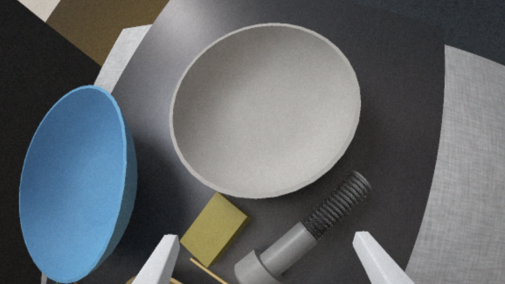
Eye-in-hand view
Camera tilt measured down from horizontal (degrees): 66
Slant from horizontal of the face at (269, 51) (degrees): 49
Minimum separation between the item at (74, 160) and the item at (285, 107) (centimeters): 3.2
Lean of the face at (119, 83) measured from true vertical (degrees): 89
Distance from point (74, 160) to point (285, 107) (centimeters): 24.4
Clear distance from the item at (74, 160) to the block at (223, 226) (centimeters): 4.4
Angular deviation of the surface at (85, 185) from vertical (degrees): 90
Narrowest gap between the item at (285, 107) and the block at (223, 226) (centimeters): 1.2
